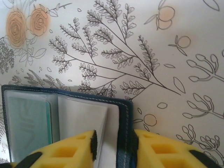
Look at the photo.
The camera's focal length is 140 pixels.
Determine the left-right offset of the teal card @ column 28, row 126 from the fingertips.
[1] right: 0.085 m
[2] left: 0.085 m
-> 2
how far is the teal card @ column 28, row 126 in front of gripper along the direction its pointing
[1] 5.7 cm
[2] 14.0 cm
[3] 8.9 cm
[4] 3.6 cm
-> 4
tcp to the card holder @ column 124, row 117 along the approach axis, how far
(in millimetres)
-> 8 mm
